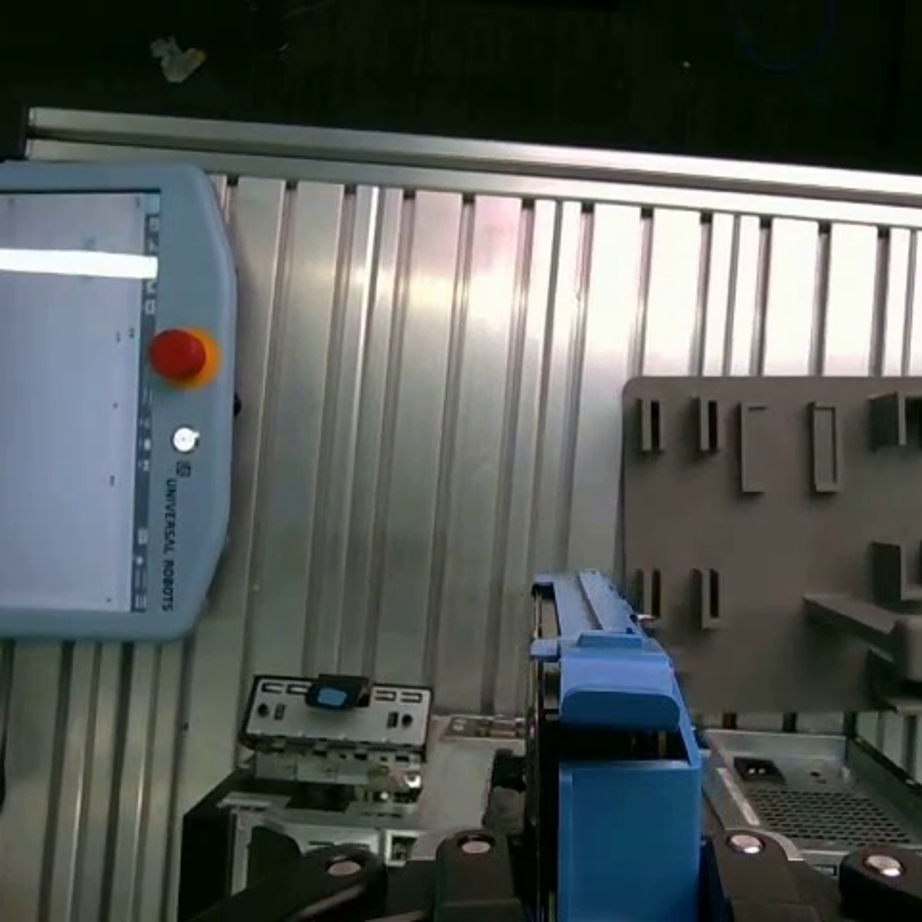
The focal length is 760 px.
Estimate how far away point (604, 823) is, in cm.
10.7
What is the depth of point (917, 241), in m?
0.503
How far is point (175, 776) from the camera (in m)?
0.495
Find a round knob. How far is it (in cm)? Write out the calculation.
Position in the image: (175, 354)
Opposite edges: (178, 329), (178, 379)
Apparent span = 379 - 329 = 50 px
True span ~ 2.9 cm
Distance from the camera = focal length * true span / apparent span = 760 * 2.9 / 50 = 44.1 cm
